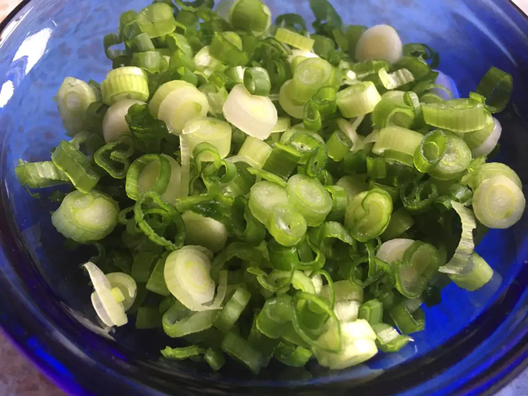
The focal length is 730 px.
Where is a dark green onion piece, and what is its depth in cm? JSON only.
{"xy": [165, 213], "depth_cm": 15.3}
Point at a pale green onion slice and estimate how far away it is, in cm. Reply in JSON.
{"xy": [463, 241], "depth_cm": 15.9}
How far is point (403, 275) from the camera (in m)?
0.160
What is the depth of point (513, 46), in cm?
19.3
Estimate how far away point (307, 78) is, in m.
0.174
